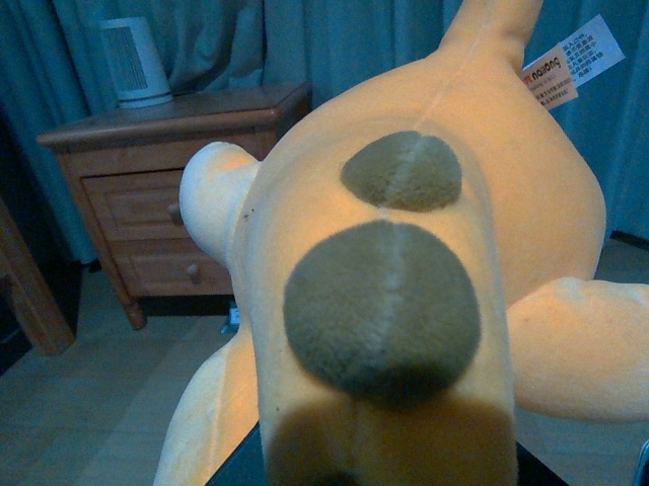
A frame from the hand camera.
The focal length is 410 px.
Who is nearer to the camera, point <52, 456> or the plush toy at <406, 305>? The plush toy at <406, 305>
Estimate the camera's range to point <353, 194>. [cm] 6.9 centimeters
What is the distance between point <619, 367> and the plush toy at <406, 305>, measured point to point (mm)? 72 millimeters
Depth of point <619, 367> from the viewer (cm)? 10.1 centimeters
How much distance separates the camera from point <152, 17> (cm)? 92.7 centimeters
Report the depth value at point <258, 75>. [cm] 98.8 centimeters
